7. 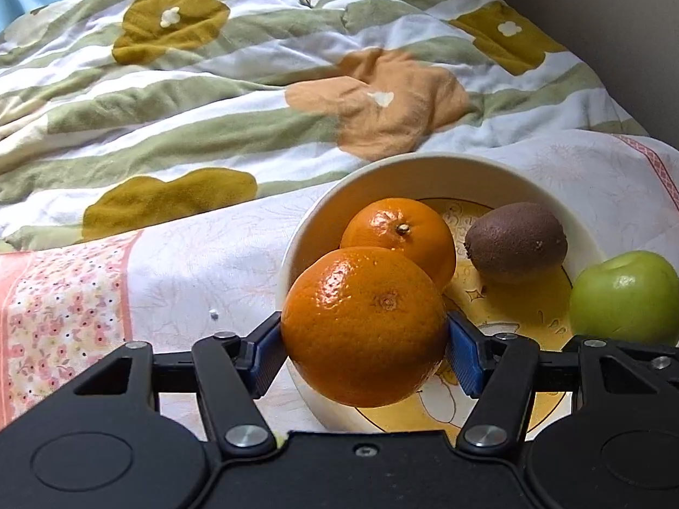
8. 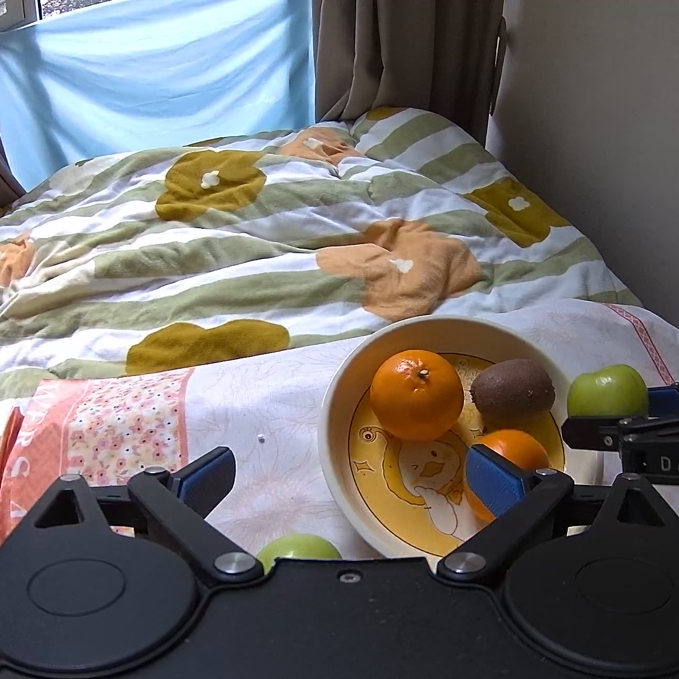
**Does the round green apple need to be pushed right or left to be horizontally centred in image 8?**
left

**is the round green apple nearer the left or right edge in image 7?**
right

